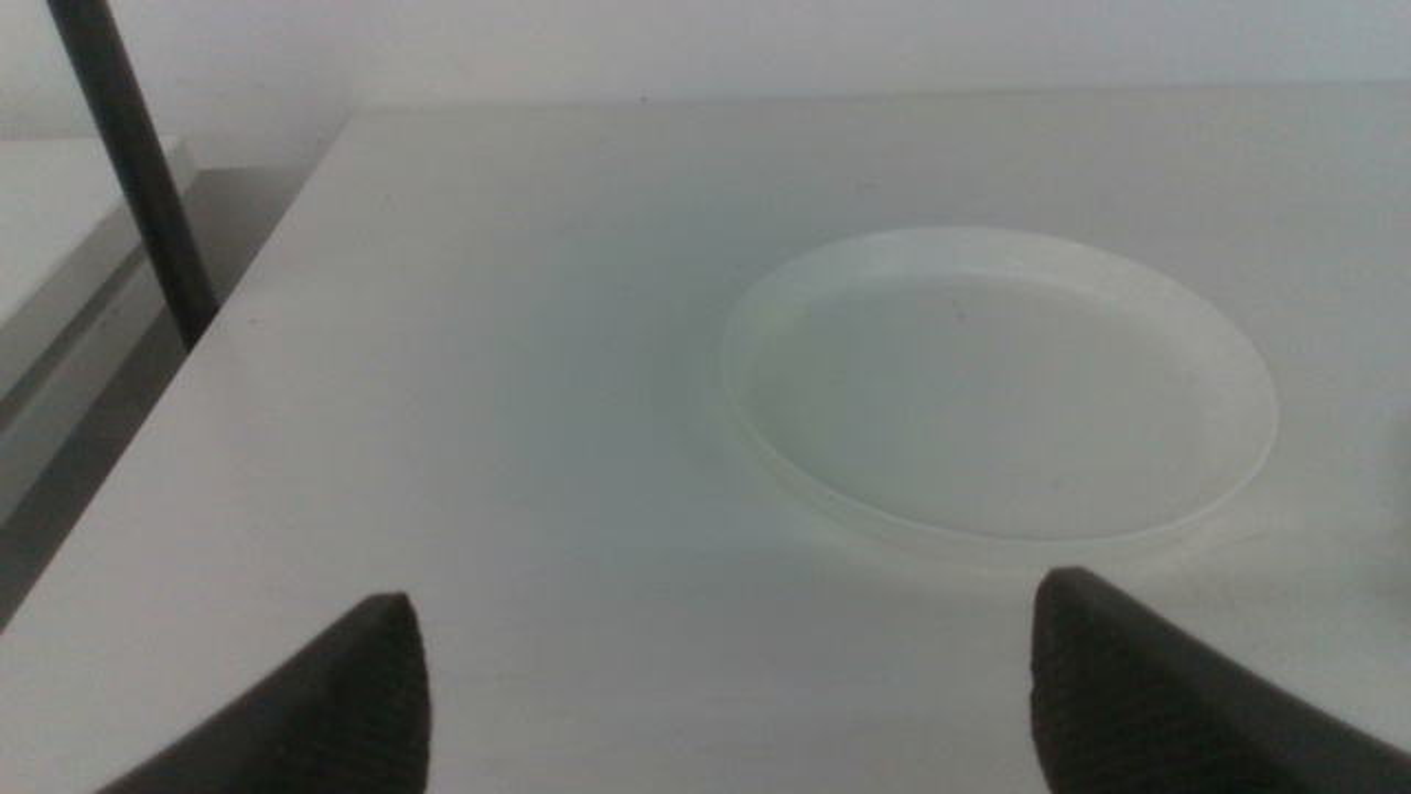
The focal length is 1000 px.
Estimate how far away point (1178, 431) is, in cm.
34.8
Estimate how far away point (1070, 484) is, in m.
0.329
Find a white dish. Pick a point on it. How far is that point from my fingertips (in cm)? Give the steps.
Where the fingertips would meet: pixel (738, 657), depth ≈ 11.9 cm
White dish: pixel (1002, 395), depth ≈ 36.8 cm
Ahead = object depth - fingertip depth = 36.8 - 11.9 = 24.9 cm
Right of the fingertips ≈ 10.5 cm
Down from the fingertips ≈ -3.2 cm
Straight-line distance = √(ahead² + right² + down²) = √(24.9² + 10.5² + (-3.2)²) = 27.2 cm
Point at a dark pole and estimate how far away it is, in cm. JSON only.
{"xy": [168, 243], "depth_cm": 40.8}
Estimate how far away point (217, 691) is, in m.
0.275
